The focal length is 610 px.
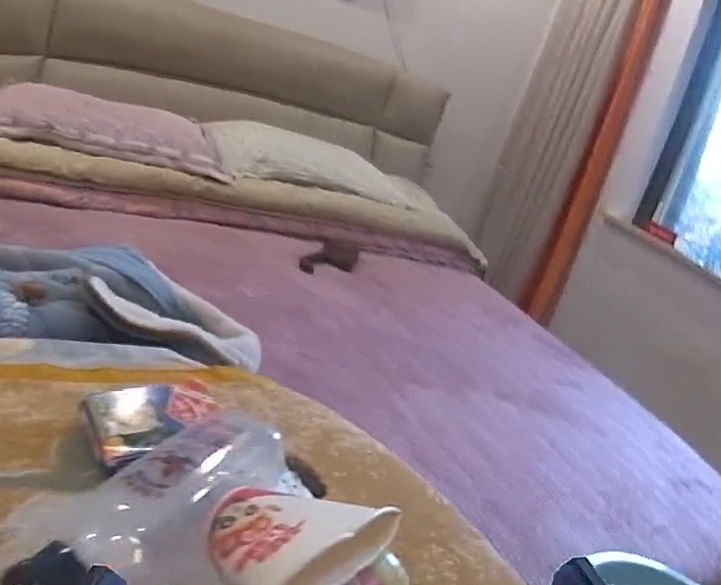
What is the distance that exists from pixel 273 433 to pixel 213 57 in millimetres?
1978

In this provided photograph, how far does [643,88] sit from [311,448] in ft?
8.06

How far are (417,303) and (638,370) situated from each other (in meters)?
1.10

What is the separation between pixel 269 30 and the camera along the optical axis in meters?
2.12

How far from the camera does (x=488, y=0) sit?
2.56 m

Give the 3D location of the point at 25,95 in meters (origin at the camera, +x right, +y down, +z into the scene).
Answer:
(-0.946, -0.618, 1.501)

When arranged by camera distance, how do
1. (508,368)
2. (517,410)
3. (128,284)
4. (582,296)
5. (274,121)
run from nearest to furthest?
(128,284), (517,410), (508,368), (274,121), (582,296)

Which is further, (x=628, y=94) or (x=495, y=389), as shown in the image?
(x=628, y=94)

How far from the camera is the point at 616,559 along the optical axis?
0.45m

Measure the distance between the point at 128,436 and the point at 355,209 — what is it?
5.129 ft

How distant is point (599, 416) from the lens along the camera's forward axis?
126.0 cm

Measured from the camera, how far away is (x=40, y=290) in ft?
2.00

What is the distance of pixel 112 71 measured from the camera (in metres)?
1.84

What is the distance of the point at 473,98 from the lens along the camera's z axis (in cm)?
273.2

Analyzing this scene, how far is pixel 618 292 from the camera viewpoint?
2.27m

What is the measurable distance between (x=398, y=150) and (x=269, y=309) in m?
1.49

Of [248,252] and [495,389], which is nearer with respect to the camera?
[495,389]

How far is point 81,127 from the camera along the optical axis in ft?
4.79

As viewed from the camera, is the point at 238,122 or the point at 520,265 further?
the point at 520,265

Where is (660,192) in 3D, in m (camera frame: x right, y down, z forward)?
(1.232, -0.462, 2.278)

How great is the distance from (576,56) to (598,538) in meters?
2.30

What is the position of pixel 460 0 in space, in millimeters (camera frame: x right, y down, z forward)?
(450, -1355, 2513)

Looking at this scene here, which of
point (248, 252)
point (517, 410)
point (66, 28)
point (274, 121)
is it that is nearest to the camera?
point (517, 410)
